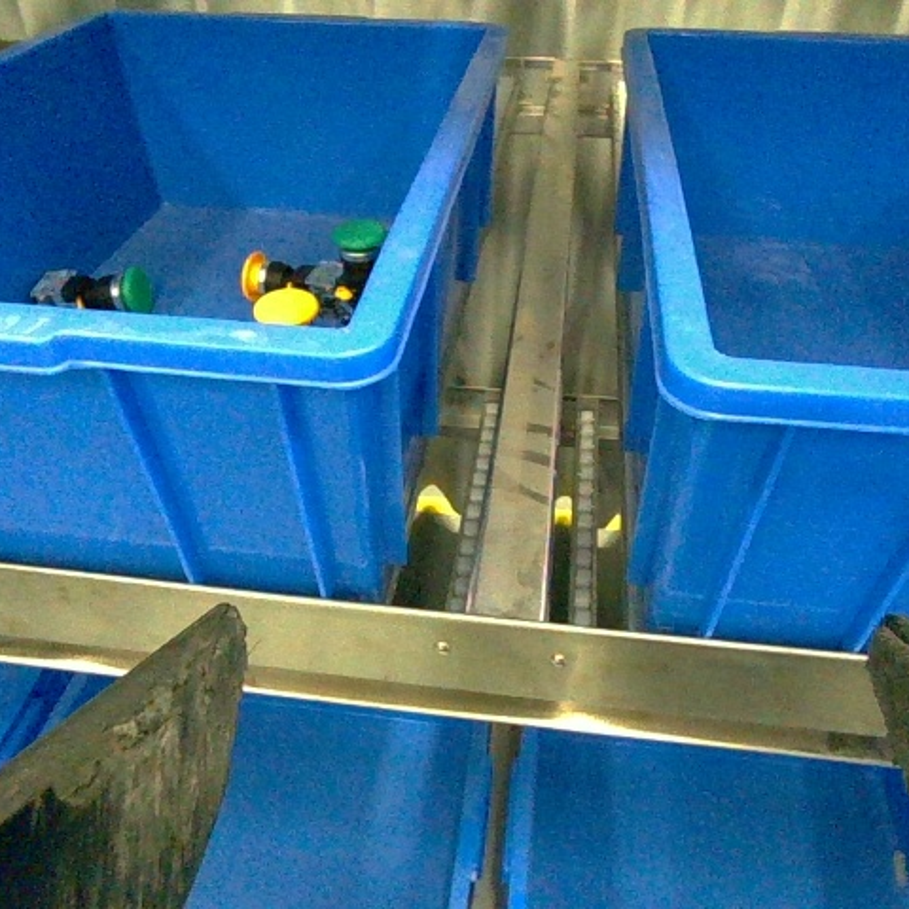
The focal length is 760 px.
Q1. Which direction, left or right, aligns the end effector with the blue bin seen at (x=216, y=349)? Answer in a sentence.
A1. Horizontally, the blue bin seen at (x=216, y=349) is offset from the gripper to the left.

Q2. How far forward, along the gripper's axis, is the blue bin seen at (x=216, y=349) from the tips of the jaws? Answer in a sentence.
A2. The approach depth from the fingertips to the blue bin seen at (x=216, y=349) is about 17.3 cm.

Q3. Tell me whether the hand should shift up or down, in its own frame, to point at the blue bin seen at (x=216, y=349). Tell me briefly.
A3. It's down in the gripper's frame.

